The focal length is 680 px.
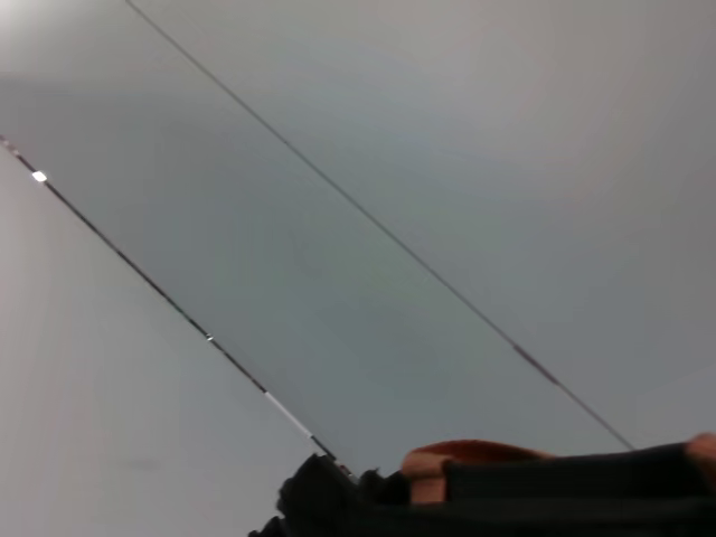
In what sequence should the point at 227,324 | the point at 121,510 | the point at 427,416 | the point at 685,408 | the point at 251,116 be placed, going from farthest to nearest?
the point at 227,324 → the point at 121,510 → the point at 427,416 → the point at 251,116 → the point at 685,408

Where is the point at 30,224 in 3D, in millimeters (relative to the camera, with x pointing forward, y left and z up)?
(942, 461, 63)

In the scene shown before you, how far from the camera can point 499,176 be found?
0.496m

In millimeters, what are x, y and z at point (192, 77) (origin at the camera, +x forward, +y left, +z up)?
(647, 164, 183)

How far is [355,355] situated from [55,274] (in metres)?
0.448

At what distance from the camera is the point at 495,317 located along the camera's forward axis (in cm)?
57.9

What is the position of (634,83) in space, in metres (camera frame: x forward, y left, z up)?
(0.400, -0.158, 0.109)

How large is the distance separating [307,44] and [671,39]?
274 millimetres

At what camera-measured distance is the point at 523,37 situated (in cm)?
42.6

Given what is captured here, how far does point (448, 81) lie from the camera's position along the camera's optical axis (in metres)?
0.477

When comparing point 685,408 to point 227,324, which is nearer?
point 685,408

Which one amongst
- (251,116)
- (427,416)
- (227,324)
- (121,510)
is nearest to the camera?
(251,116)

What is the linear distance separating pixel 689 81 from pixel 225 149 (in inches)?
17.24

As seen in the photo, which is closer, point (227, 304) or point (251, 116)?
point (251, 116)

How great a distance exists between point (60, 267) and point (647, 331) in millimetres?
751

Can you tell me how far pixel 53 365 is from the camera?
0.855m

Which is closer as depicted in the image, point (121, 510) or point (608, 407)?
point (608, 407)

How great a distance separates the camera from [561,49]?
1.363 ft

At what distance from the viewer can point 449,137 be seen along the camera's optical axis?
503 millimetres

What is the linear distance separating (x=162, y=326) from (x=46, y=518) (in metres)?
0.268

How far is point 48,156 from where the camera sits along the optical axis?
923mm

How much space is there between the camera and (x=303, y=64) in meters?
0.552

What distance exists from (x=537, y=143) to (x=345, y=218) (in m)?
0.217
